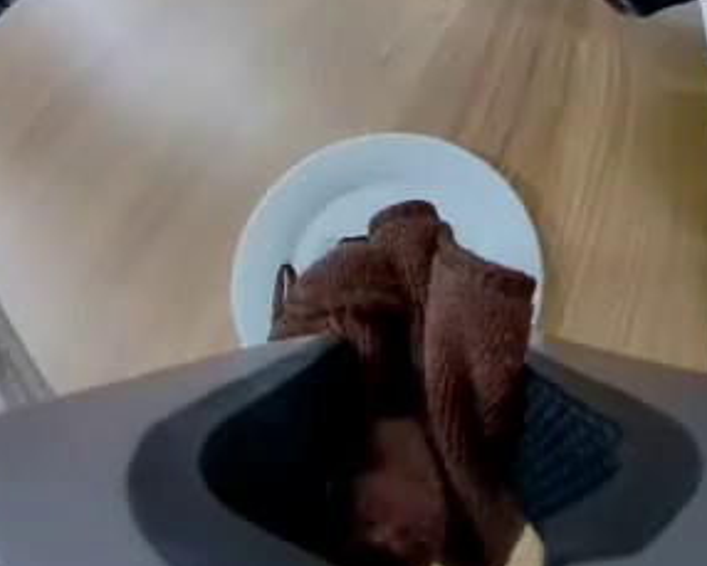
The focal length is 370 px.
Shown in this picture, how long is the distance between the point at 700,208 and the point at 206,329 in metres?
0.289

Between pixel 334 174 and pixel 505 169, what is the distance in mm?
101

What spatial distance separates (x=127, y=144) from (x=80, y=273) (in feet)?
0.357

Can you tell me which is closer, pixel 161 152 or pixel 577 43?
pixel 577 43

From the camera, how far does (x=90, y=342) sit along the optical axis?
231mm

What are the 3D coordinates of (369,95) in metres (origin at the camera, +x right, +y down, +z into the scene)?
(0.009, -0.127, 0.232)

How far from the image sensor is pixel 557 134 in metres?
0.192

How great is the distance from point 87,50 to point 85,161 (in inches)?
7.96

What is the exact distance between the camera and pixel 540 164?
7.51 inches

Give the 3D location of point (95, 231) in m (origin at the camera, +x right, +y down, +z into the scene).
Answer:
(-0.191, -0.026, 0.256)

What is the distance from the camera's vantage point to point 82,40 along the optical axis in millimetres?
363

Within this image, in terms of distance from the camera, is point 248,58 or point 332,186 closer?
point 332,186

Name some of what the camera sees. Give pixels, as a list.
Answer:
- brown cloth (421, 344)

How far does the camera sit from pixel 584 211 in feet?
0.587

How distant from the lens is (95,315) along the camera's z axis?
0.236 metres

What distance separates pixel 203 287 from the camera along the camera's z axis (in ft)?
0.729

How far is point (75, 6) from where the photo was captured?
0.417 metres

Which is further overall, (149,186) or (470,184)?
(149,186)
